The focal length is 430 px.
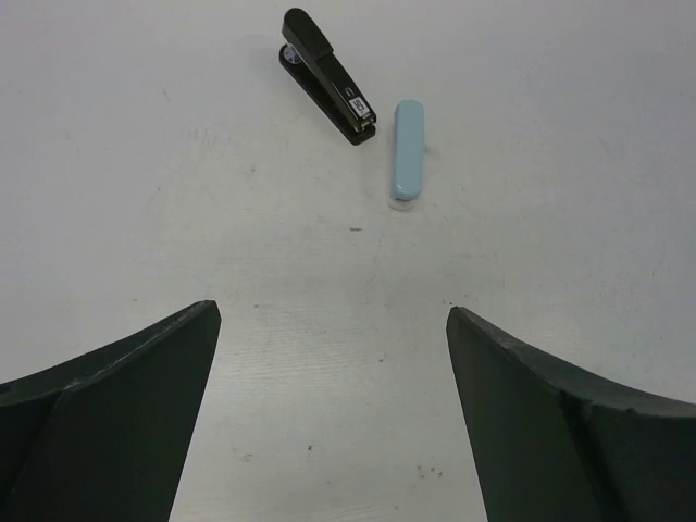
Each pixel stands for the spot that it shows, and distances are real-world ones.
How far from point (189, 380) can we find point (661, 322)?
0.480 m

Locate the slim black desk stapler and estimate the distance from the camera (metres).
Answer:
(325, 76), 0.436 metres

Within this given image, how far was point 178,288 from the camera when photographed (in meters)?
0.395

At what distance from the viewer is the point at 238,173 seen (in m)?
0.440

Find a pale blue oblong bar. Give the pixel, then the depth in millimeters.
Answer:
[407,150], 418 millimeters

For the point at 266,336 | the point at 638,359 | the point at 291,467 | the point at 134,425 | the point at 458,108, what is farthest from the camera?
the point at 458,108

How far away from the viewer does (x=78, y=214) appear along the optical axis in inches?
16.08

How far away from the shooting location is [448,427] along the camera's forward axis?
0.379m

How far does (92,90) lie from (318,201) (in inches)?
10.74

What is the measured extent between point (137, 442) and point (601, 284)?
46.6 centimetres

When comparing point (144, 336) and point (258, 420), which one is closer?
point (144, 336)

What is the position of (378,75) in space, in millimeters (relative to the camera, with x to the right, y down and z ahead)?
(39, -222, 498)

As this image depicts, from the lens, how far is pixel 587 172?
1.586 feet

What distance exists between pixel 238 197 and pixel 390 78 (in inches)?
9.03

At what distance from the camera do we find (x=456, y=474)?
1.204ft

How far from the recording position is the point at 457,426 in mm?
380

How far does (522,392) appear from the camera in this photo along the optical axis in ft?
0.282

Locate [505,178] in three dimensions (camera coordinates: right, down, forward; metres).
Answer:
(0.175, -0.096, 0.469)

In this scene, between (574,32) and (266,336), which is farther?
(574,32)
